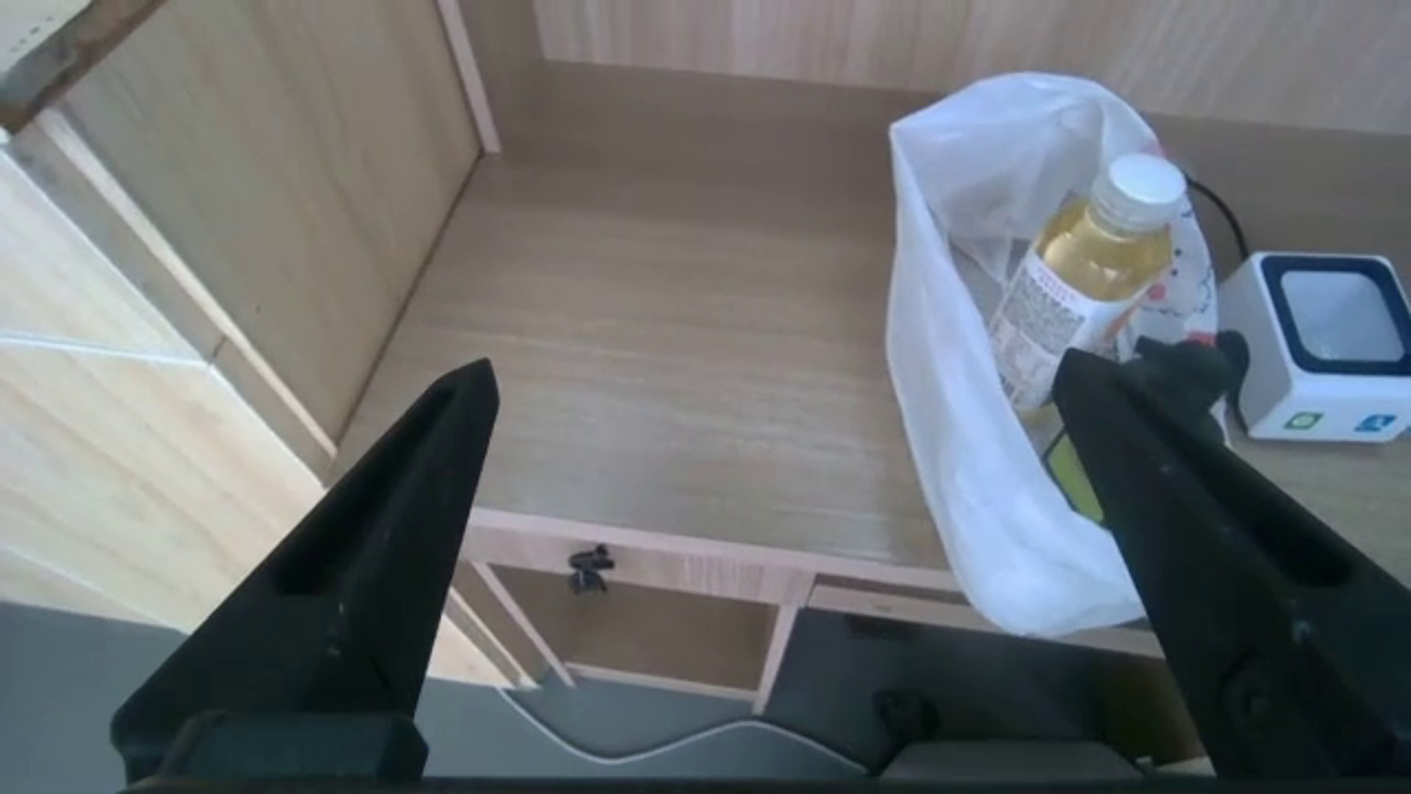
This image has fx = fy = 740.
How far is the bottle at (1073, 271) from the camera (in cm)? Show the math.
True size ≈ 6.0 cm
Endpoints: (1035, 242), (1128, 313)
Size in pixels = √((1128 - 1035)² + (313 - 242)²) = 117 px
Depth = focal length · true size / size in pixels = 740 · 6.0 / 117 = 37.9 cm
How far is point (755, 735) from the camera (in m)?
1.022
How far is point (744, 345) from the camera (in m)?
0.510
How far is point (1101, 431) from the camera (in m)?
0.116
